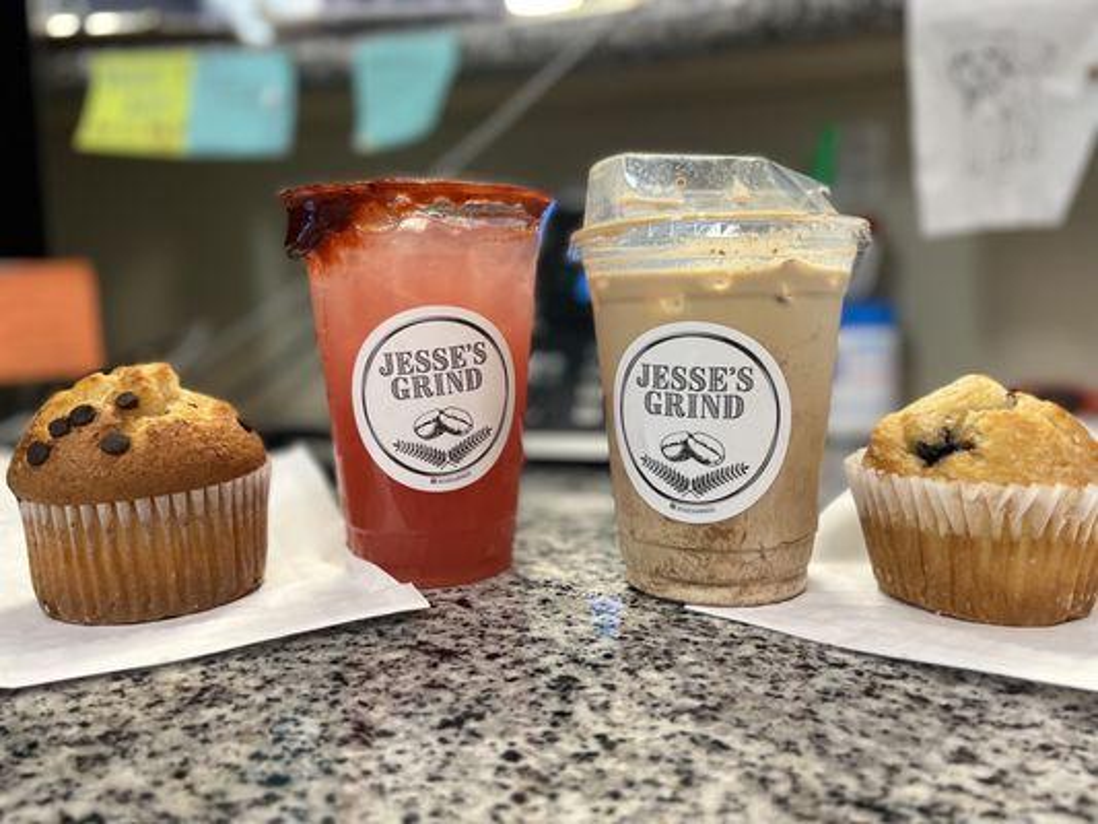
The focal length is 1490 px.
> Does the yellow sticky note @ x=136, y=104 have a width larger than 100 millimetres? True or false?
false
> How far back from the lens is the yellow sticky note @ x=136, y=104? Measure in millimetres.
Estimated at 909 millimetres.
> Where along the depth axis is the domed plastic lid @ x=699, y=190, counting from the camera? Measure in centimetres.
I'd estimate 51.7 centimetres.
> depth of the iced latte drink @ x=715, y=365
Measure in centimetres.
Close to 50.0 centimetres.
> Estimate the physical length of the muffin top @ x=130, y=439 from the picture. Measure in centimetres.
Roughly 8.4 centimetres at its longest.
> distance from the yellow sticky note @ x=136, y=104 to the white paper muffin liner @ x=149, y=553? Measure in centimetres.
I'd say 47.3 centimetres.
